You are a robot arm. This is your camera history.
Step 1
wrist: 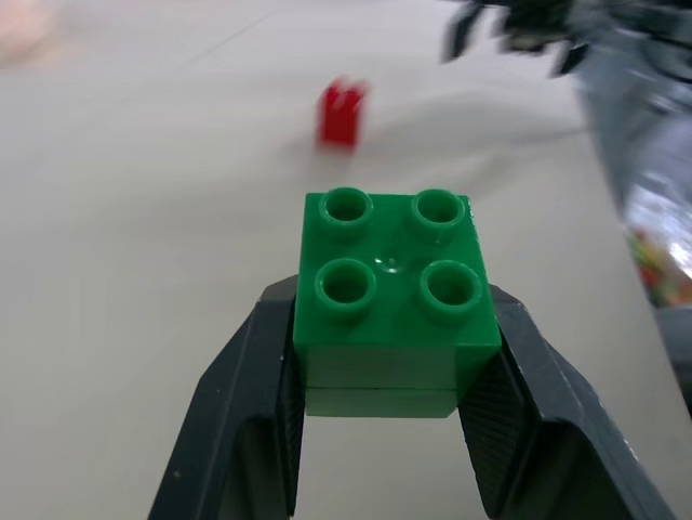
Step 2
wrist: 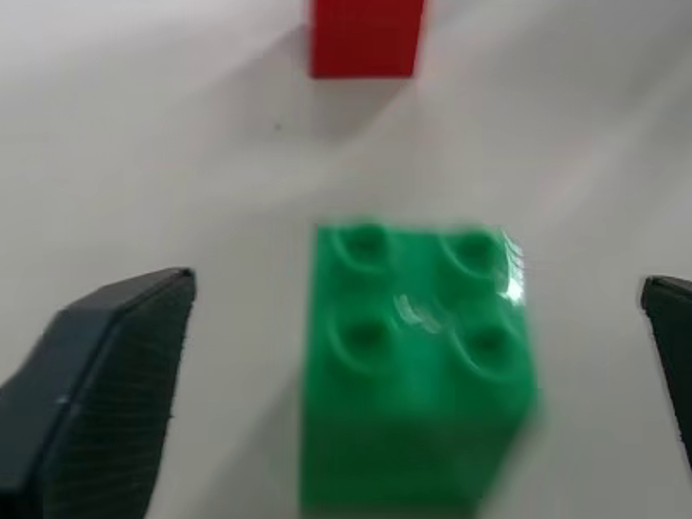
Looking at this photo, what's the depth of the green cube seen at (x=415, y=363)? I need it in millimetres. 91 mm
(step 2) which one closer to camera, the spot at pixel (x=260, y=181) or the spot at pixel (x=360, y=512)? the spot at pixel (x=360, y=512)
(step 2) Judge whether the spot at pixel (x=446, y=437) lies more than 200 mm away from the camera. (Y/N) N
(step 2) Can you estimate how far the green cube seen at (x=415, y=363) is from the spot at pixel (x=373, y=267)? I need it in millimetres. 16 mm
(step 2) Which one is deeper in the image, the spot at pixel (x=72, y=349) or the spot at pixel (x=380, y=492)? the spot at pixel (x=380, y=492)
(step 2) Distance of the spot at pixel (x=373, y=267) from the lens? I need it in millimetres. 99 mm
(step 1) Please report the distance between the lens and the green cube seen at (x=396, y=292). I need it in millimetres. 71 mm
